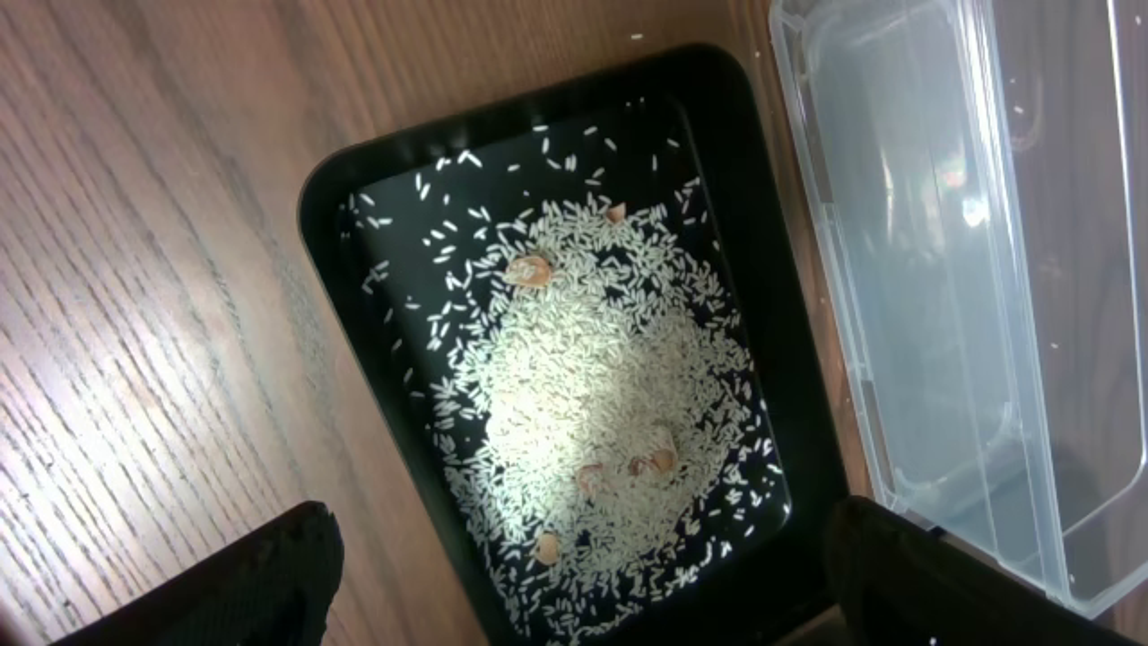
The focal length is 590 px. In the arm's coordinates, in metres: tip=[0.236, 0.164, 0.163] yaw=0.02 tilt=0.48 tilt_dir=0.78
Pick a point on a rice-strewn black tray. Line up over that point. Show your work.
Rice-strewn black tray: pixel (668, 106)
Going straight down, the gripper lands at: (439, 349)
Error right in the image ≈ 0.109 m
Error up in the image ≈ 0.112 m
Image right, in the arm's axes = (cos(yaw), sin(yaw)) = (cos(0.02), sin(0.02)) = (1.000, 0.020)
Image up, in the arm's axes = (-sin(yaw), cos(yaw)) = (-0.020, 1.000)
Move = error right * image right + error up * image up = 0.109 * (1.000, 0.020) + 0.112 * (-0.020, 1.000) = (0.107, 0.114) m
New position = tip + move = (0.236, 0.164) + (0.107, 0.114) = (0.343, 0.278) m
Length of the move = sqrt(0.107^2 + 0.114^2) = 0.156 m
Lined up before the move (within 0.02 m)? 0.156 >= 0.02, so no
